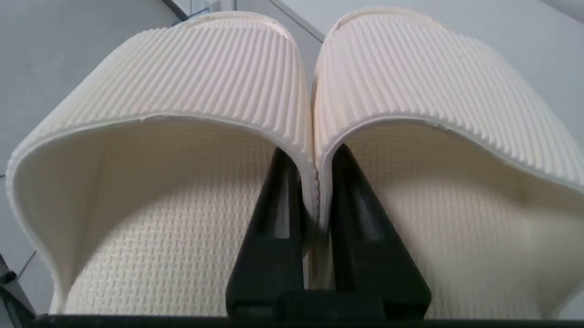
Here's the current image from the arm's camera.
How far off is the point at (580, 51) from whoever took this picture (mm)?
Close to 409 mm.
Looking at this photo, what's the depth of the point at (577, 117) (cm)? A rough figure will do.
It's 35 cm away.
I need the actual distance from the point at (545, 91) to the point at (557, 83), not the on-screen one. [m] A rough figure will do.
It comes to 0.03 m.
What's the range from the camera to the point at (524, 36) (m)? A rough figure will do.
Looks like 0.43 m.
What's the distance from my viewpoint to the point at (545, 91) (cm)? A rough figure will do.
I'd say 37 cm.
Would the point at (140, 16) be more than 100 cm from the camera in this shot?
yes
